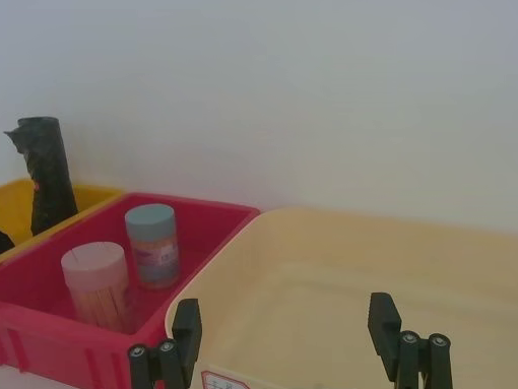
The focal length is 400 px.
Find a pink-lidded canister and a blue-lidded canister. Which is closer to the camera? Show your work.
Pink-lidded canister: pixel (94, 266), depth ≈ 31.4 cm
Blue-lidded canister: pixel (150, 225), depth ≈ 38.7 cm
Comparison: 31.4 < 38.7
Closer: pink-lidded canister
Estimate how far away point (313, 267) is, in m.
0.45
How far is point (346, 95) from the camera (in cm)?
38.0
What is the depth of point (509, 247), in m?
0.38
